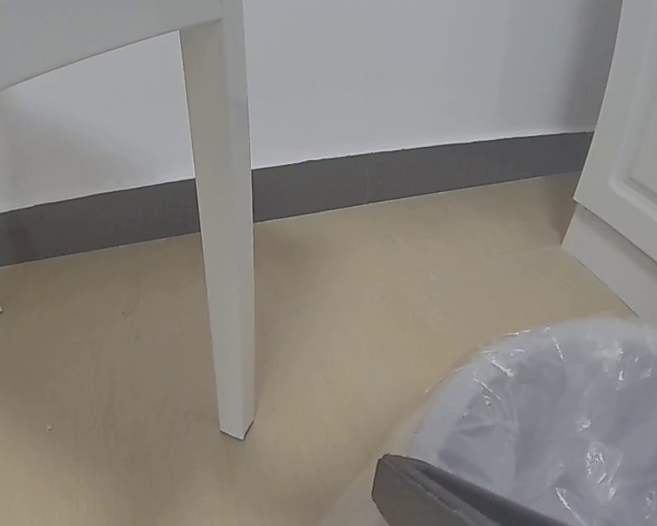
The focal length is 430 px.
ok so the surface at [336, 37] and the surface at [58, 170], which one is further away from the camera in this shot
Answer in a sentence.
The farther one is the surface at [336, 37].
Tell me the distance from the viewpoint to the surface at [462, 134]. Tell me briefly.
Roughly 29.4 inches.
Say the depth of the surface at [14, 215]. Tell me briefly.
About 18.8 inches from the camera.
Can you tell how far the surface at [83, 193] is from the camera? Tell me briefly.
Somewhere near 20.2 inches.
